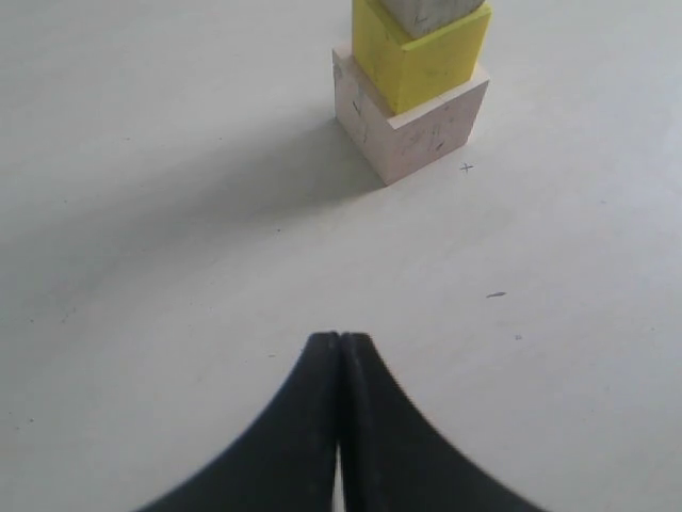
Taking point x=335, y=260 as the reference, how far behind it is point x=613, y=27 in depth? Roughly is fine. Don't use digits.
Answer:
three inches
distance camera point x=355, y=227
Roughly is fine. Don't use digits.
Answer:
sixteen inches
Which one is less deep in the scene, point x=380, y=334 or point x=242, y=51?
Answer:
point x=380, y=334
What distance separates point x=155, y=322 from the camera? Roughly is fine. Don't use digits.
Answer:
fifteen inches
